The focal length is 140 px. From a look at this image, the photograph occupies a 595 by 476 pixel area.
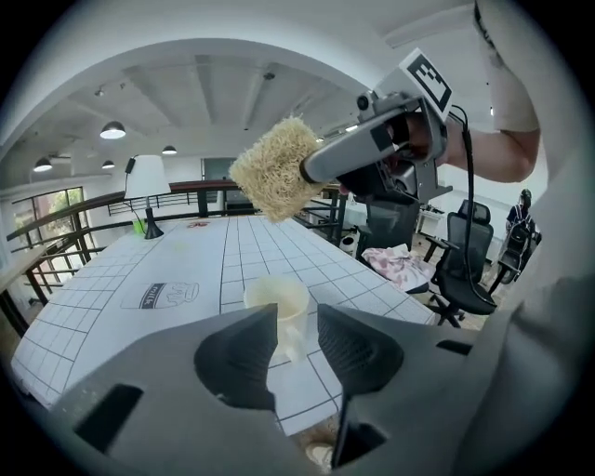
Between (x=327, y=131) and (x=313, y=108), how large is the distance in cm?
124.3

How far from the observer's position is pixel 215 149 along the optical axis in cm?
434.2

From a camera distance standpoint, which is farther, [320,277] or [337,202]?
[337,202]

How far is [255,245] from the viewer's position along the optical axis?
509 millimetres

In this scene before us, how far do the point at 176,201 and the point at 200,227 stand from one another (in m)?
5.823

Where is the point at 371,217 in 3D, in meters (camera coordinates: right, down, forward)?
(0.689, -0.185, 1.220)

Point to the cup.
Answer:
(276, 298)

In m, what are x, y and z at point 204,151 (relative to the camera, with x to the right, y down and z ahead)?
(-3.499, -3.214, 4.204)

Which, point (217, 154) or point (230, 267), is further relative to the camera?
point (217, 154)

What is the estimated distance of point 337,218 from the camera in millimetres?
1594

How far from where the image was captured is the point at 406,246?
3.408 feet

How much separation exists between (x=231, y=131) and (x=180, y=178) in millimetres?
2592

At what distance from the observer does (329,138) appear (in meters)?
4.372

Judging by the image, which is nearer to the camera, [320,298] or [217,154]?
[320,298]

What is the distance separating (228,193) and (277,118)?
329.5 cm

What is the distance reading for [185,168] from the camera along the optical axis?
13.635 ft

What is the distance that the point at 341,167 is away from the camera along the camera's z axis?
103 mm

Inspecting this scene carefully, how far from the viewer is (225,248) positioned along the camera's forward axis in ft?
1.531
